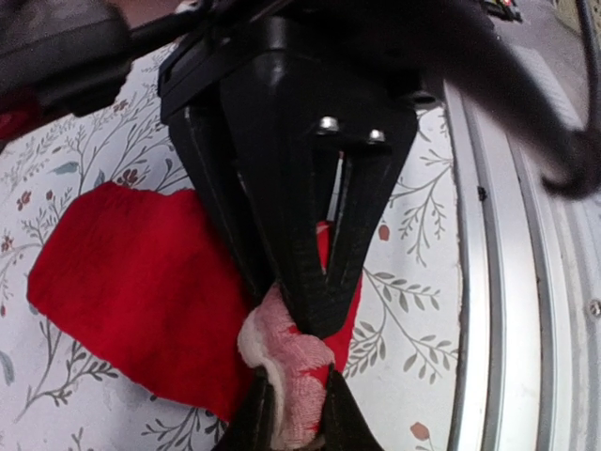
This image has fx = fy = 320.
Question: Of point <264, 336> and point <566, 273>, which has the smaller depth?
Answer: point <264, 336>

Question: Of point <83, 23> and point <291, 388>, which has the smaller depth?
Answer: point <83, 23>

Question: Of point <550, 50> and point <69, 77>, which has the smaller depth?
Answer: point <69, 77>

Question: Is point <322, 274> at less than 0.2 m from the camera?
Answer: yes

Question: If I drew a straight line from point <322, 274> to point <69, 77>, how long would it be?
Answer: 0.076 m

